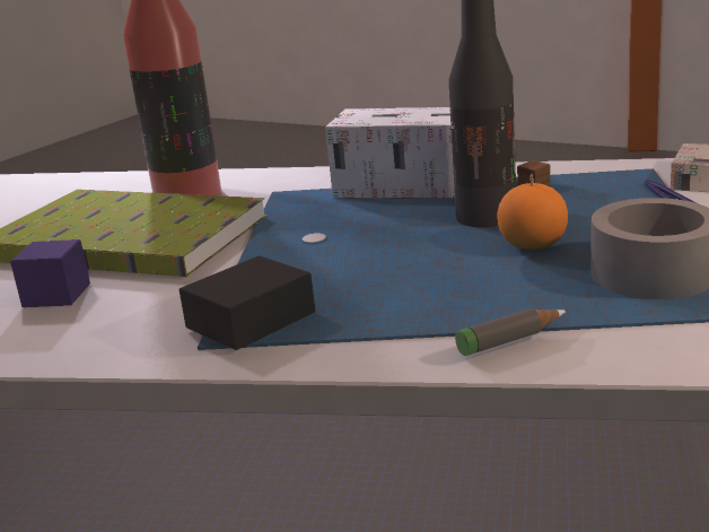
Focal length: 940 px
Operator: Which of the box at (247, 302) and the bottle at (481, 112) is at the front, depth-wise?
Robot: the box
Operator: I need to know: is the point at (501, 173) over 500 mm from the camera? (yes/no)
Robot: yes
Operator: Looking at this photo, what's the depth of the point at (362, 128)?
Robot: 978 mm
